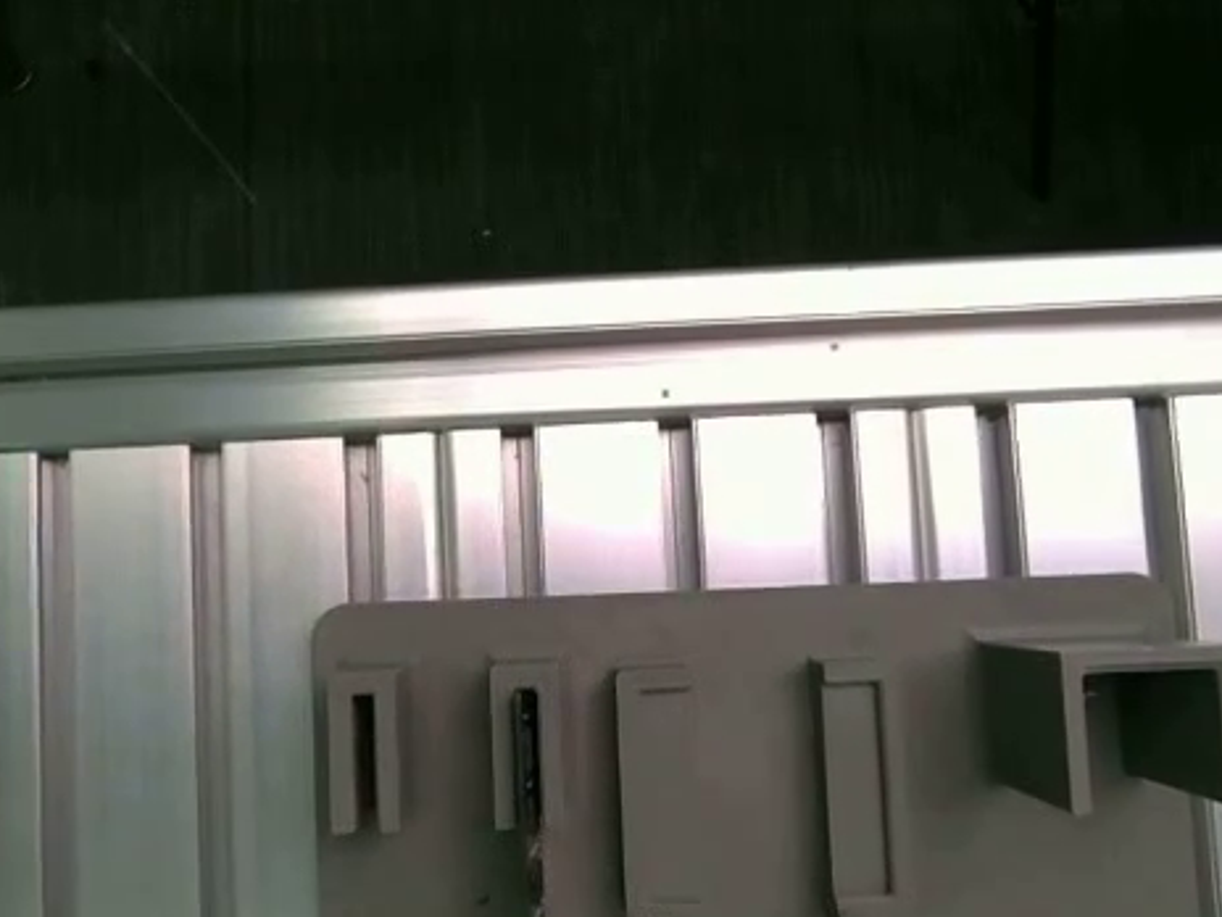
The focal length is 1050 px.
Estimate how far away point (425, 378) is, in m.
0.258
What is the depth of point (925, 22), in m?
1.054
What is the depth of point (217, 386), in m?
0.258
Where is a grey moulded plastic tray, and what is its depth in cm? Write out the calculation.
Pixel: (912, 799)
Endpoints: (322, 845), (1202, 845)
Size in pixels = 1202 - 322 = 880 px
Physical size ≈ 21.1 cm
Depth = focal length × physical size / size in pixels = 1050 × 21.1 / 880 = 25.2 cm
